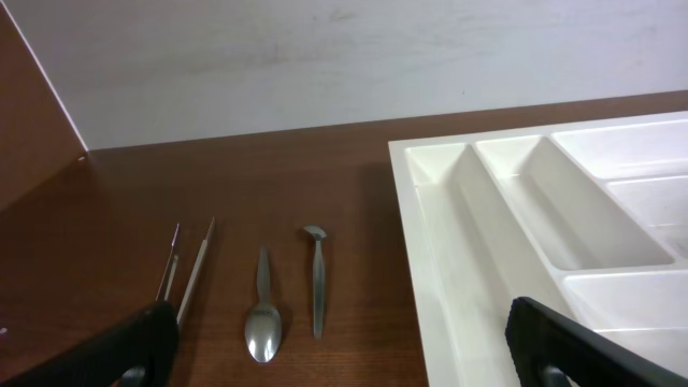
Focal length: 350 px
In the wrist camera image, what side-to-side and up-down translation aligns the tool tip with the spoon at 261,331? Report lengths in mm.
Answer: 62 left, then 134 down
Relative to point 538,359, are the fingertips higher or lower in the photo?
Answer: higher
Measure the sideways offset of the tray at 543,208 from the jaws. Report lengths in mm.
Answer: 209 right
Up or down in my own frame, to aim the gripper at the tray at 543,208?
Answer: down
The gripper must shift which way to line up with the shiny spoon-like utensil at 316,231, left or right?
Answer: left
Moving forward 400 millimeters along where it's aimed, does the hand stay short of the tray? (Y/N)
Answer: N
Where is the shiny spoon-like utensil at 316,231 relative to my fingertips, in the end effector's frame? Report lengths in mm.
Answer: 31 left, then 126 down, then 245 forward
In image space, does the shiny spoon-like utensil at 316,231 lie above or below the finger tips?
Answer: above
